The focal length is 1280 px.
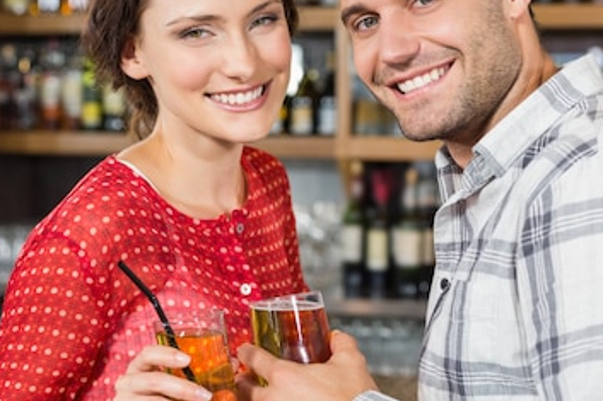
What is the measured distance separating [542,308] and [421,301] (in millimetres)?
2934

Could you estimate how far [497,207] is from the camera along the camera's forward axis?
4.12ft

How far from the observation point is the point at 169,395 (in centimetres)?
129

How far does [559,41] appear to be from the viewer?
429 cm

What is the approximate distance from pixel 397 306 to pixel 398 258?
20 cm

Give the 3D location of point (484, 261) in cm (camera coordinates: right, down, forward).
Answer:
(18, 6, 124)

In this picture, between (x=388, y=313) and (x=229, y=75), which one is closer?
(x=229, y=75)

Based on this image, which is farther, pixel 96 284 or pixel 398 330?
pixel 398 330

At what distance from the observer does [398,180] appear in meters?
4.33

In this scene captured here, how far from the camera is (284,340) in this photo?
134 cm

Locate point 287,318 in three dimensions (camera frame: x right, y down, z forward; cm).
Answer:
(-1, 12, 134)

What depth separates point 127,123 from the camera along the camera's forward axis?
1.94 m

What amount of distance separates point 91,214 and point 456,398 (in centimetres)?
46

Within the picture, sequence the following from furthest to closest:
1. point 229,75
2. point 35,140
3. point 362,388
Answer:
point 35,140, point 229,75, point 362,388

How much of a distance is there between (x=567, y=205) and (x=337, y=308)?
9.35 feet

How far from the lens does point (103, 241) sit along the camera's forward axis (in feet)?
4.71

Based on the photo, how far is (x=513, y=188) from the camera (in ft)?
4.08

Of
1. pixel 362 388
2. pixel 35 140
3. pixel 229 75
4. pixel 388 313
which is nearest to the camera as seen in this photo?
pixel 362 388

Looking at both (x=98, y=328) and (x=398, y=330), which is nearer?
(x=98, y=328)

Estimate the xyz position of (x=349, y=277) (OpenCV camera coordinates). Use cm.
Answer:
(16, 25, 421)

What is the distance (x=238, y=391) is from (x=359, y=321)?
2.62 meters

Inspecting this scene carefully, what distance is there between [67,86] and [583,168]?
12.1 feet

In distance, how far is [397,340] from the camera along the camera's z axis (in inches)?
158
